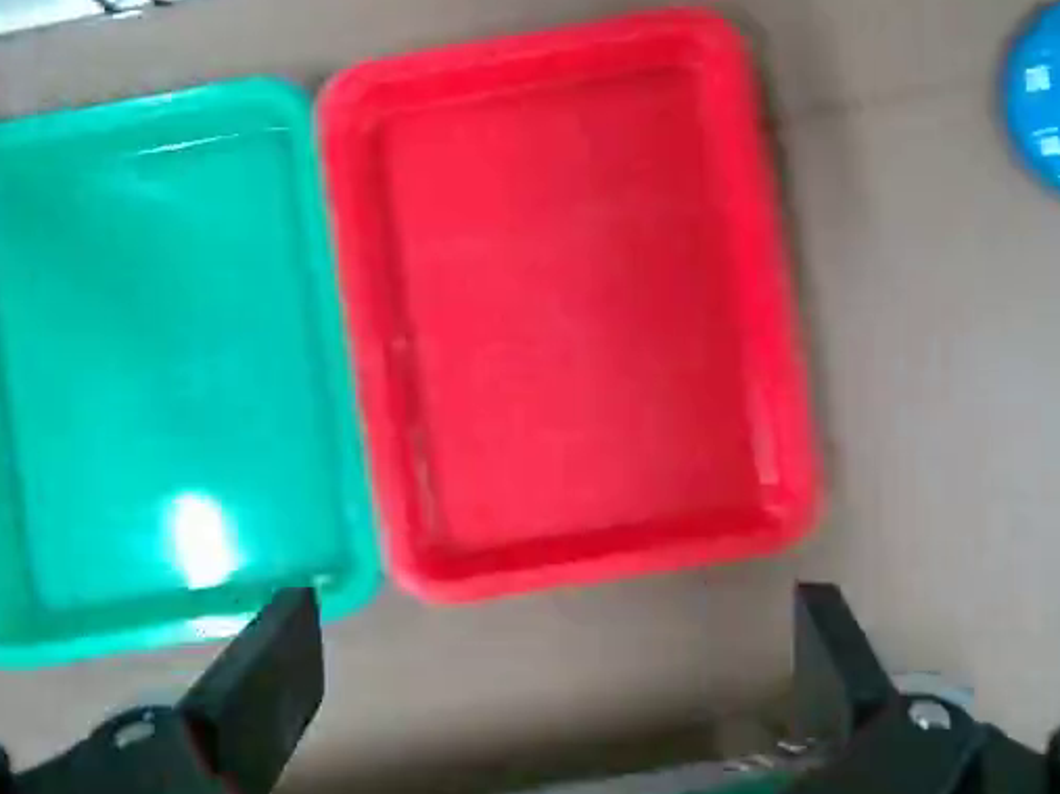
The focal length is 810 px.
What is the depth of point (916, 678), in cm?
50.6
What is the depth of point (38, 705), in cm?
51.2
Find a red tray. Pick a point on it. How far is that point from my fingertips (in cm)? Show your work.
Where the fingertips would meet: pixel (564, 590), depth ≈ 15.6 cm
Red tray: pixel (567, 283), depth ≈ 51.5 cm
Forward = object depth - fingertip depth = 51.5 - 15.6 = 35.9 cm
Right of the fingertips ≈ -1.8 cm
Down from the fingertips ≈ -7.0 cm
Straight-line distance = √(forward² + right² + down²) = √(35.9² + (-1.8)² + (-7.0)²) = 36.6 cm
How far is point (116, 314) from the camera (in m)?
0.517
